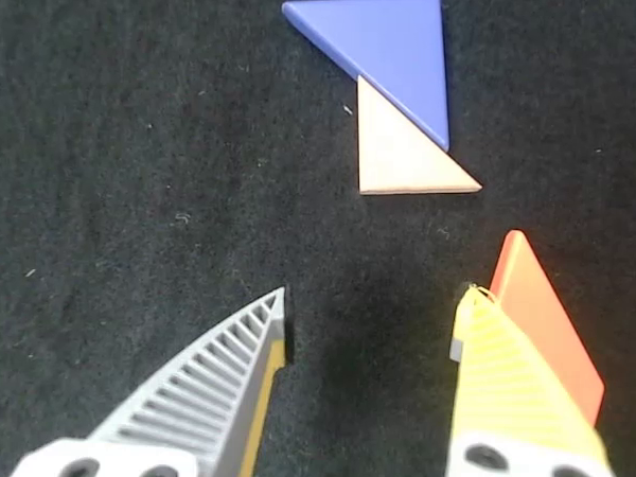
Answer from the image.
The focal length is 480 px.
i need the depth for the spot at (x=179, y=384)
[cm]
Approximately 9.5 cm
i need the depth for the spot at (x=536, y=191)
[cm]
Approximately 14.4 cm
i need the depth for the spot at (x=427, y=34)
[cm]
Approximately 14.2 cm
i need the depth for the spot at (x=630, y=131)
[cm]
Approximately 14.3 cm
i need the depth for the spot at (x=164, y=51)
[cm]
Approximately 15.5 cm
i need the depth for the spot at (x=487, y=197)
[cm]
Approximately 14.5 cm
